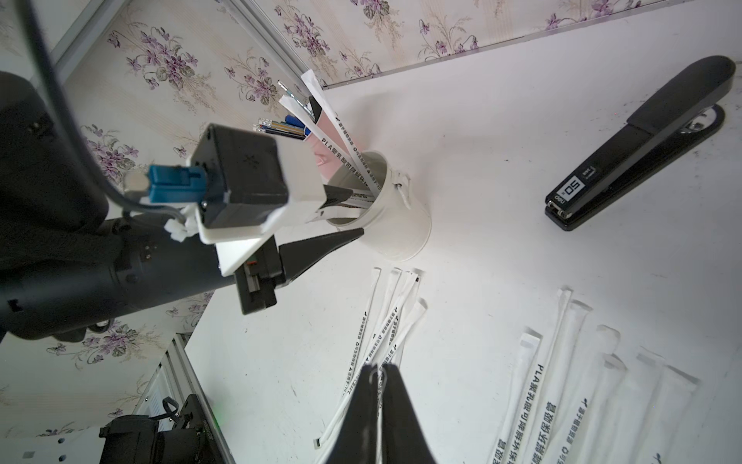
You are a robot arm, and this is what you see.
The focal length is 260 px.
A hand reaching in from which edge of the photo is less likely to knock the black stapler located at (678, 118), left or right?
left

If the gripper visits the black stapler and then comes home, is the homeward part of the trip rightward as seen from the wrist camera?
no

